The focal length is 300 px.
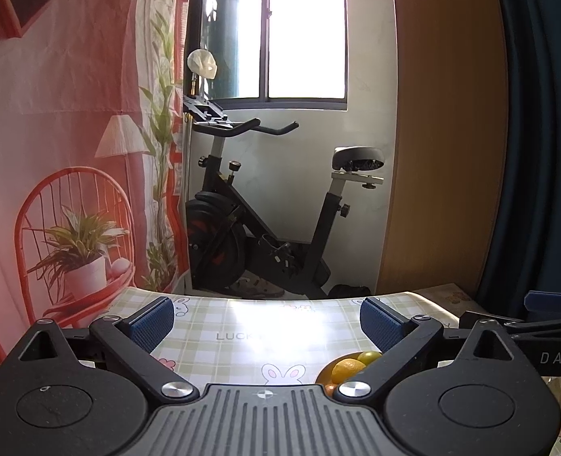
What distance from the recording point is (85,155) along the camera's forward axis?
639 millimetres

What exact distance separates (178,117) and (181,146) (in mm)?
139

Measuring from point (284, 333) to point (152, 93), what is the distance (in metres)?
0.862

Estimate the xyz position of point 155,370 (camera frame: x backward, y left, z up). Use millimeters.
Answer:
(-67, 32, -37)

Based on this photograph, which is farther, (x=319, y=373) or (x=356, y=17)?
(x=356, y=17)

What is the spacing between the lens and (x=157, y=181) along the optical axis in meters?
1.048

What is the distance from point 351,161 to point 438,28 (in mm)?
564

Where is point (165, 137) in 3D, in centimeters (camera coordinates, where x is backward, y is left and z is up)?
(-105.7, 43.5, 34.7)

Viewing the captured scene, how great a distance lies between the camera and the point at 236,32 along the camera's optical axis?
1544 millimetres

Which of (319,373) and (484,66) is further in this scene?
(484,66)

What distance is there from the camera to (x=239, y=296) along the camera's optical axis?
1.515 meters

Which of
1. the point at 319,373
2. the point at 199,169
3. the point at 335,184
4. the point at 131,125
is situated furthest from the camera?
the point at 199,169

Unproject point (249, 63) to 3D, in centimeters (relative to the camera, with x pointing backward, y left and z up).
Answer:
(-157.0, 17.1, 95.8)

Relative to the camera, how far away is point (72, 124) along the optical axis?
0.581m

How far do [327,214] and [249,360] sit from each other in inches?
31.28

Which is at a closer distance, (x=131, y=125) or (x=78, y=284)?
(x=78, y=284)

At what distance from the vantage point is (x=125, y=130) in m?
0.778

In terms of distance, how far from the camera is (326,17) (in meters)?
1.354

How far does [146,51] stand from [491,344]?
1.107 meters

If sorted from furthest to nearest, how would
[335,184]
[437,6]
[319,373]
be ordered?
[335,184] → [437,6] → [319,373]

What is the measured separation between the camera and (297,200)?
156.8 cm

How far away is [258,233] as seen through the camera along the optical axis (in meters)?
1.341

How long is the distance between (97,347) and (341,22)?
1750mm
